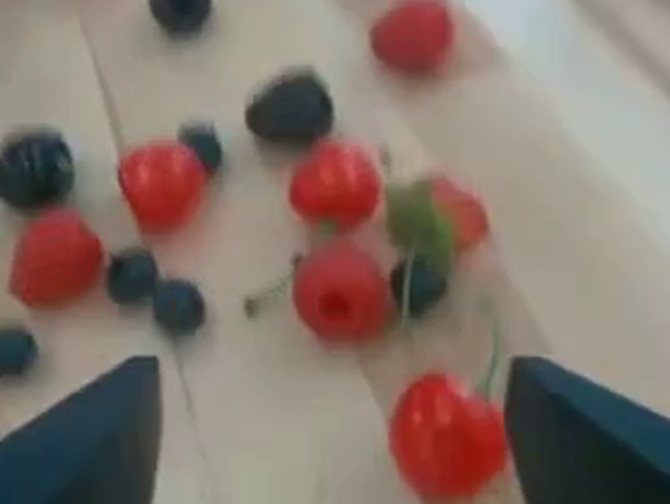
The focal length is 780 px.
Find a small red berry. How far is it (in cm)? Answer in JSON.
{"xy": [61, 256], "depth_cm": 20.6}
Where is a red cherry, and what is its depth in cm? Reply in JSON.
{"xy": [162, 177], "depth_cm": 21.8}
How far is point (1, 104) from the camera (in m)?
0.275
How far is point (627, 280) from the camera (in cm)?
20.1
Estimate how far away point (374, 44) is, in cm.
26.0
